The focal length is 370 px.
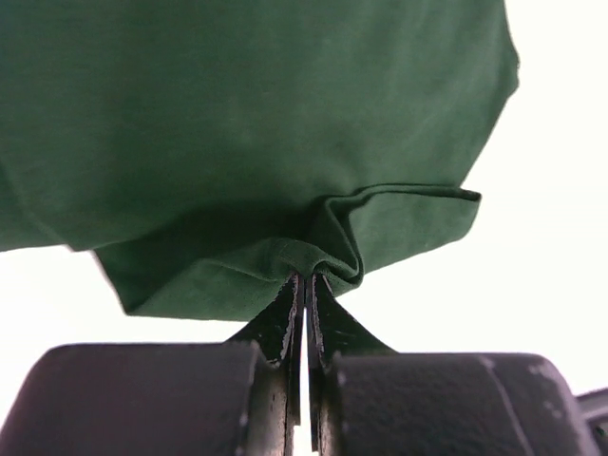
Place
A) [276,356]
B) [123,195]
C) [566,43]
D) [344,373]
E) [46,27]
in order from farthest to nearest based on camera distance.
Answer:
1. [566,43]
2. [123,195]
3. [46,27]
4. [276,356]
5. [344,373]

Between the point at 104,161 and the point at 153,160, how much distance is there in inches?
0.56

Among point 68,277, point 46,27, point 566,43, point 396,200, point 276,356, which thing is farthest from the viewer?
point 566,43

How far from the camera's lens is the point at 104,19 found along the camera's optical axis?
3.87 inches

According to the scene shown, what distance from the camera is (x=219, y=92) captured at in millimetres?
118

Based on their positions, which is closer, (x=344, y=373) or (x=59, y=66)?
(x=344, y=373)

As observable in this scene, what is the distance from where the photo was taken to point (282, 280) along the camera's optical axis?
0.161m

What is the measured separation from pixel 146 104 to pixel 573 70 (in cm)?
28.3

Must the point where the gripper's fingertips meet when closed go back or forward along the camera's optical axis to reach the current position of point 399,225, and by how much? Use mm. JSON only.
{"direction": "forward", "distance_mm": 57}

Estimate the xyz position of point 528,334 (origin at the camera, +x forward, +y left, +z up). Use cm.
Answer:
(34.2, -20.4, -9.7)

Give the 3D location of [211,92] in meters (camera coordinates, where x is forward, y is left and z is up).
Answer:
(0.117, 0.031, 0.043)

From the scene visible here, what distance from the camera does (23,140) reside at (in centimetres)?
10.5

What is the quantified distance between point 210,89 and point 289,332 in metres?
0.078

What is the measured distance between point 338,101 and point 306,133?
0.055ft

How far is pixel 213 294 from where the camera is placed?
0.163 m

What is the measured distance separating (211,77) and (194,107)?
11 mm

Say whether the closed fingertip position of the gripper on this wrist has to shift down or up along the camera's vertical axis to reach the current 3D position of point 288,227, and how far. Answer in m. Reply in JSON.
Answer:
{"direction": "up", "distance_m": 0.020}

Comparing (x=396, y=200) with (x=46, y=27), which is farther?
(x=396, y=200)

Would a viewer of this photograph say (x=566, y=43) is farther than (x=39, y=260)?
Yes

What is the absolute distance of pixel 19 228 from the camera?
0.396 feet

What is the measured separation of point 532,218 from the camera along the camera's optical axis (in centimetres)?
28.8

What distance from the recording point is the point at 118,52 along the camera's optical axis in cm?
10.3

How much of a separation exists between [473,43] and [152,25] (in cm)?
13.2

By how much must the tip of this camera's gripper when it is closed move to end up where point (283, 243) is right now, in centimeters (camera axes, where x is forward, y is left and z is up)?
(0.6, 0.9, 1.3)

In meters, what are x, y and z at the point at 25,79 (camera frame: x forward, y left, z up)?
(0.099, 0.076, 0.041)

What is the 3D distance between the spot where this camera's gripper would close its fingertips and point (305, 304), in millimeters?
39

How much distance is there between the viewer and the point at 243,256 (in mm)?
155
